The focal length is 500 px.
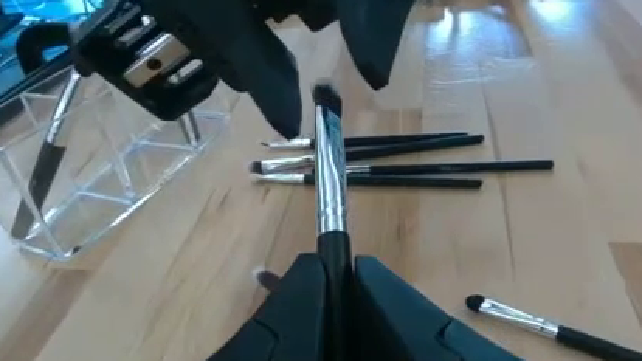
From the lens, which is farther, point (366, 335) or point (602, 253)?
point (602, 253)

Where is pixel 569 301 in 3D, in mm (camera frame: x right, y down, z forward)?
(105, 51, 216)

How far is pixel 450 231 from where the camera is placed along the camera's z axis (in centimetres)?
26.3

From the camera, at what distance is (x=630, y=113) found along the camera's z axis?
329 mm

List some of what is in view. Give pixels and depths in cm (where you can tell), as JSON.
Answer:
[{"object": "clear container", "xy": [96, 175]}, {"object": "ferrule", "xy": [331, 226], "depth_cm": 11.1}]

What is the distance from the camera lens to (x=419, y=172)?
0.308 m

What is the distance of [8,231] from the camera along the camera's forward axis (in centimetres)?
31.5

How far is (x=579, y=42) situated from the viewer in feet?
1.410

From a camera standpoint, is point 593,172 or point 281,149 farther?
point 281,149

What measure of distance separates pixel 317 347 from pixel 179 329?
186 mm

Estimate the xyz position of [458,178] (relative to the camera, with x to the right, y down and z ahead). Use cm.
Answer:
(8.0, -0.1, 30.0)

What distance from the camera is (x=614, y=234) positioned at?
0.245 meters

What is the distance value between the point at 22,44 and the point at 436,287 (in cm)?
60.9

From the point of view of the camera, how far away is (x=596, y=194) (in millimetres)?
270

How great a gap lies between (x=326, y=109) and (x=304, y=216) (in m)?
0.158

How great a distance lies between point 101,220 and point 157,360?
0.431ft

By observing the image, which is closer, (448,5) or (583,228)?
(583,228)

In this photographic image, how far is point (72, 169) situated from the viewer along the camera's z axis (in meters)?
0.379
